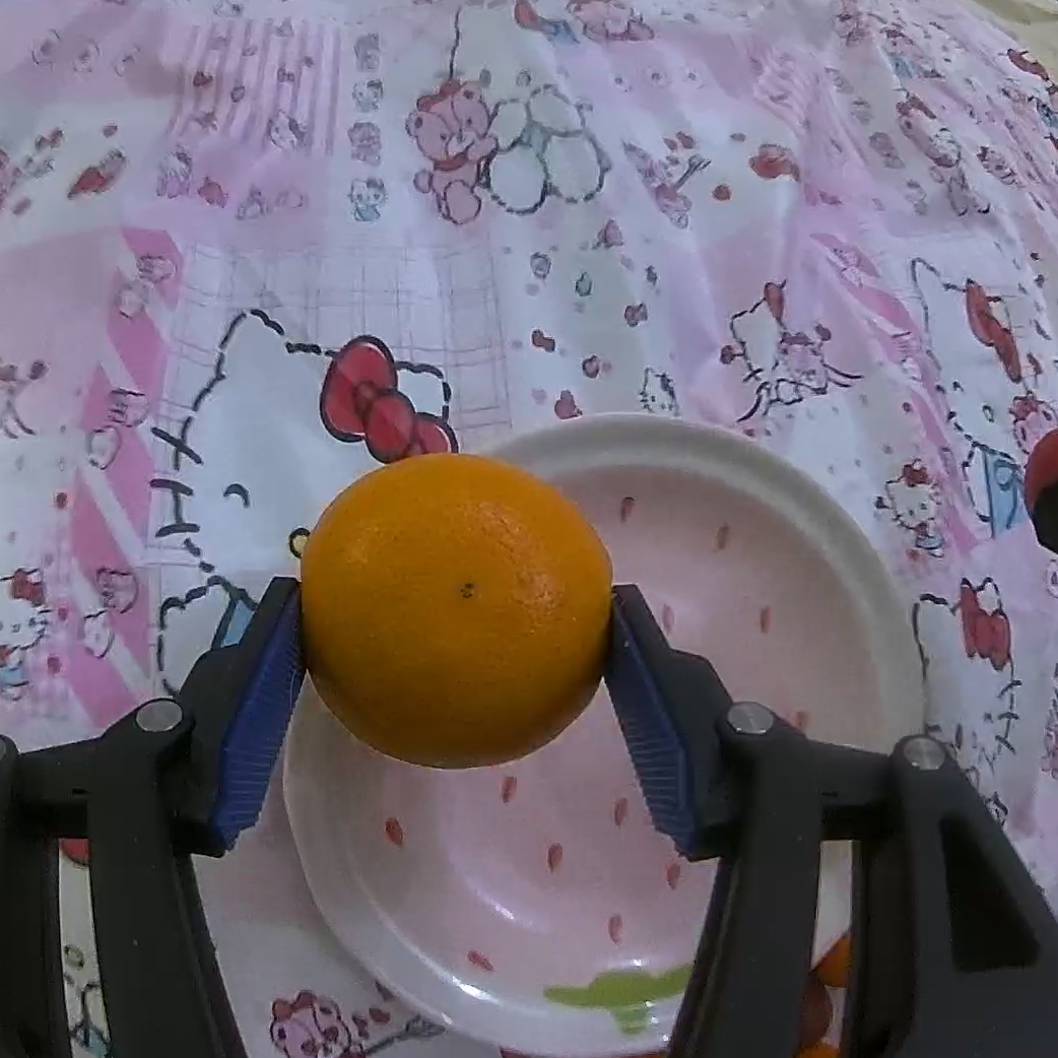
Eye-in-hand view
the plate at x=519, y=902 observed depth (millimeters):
147
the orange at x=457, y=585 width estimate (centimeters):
5.5
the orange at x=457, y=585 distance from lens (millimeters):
98
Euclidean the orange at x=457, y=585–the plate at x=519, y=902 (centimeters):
12.5
